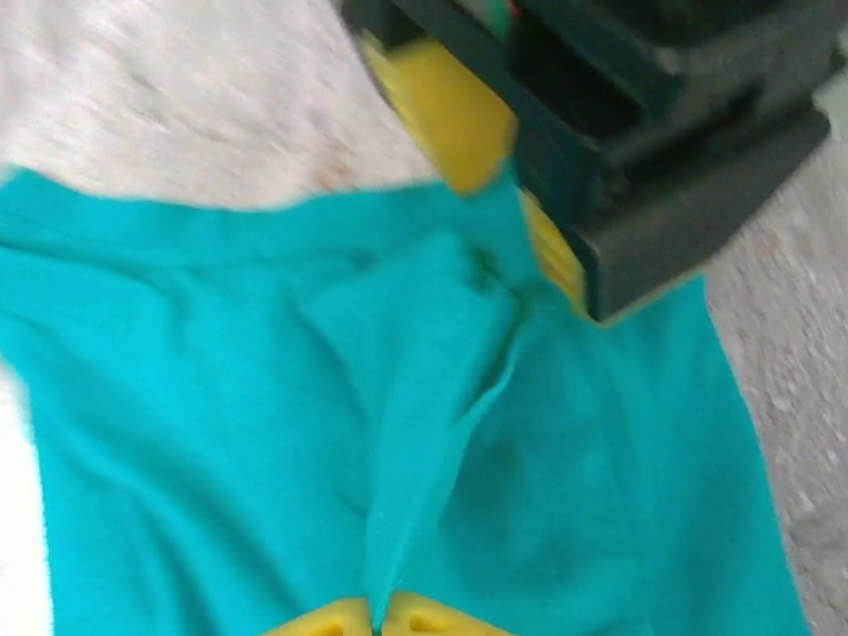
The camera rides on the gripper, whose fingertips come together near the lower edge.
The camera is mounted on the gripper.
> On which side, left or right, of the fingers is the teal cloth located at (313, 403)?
left
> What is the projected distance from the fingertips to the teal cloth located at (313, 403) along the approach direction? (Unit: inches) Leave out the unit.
3.7
